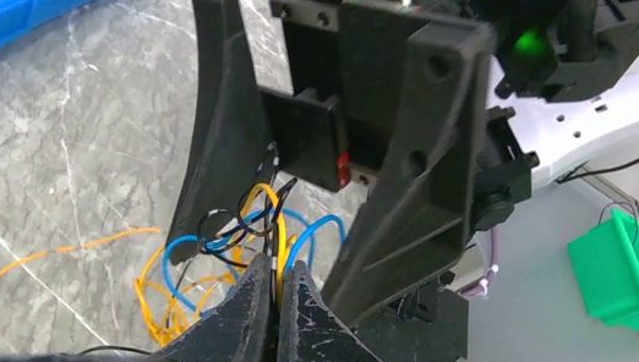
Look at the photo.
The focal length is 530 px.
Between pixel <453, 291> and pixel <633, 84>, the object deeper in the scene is pixel <453, 291>.
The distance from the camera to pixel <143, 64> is 47.9cm.
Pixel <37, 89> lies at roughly 40.6cm from the camera.
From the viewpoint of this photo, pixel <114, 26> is 48.5cm away.
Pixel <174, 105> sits 47.1cm from the camera.
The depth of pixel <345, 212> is 51.5cm.
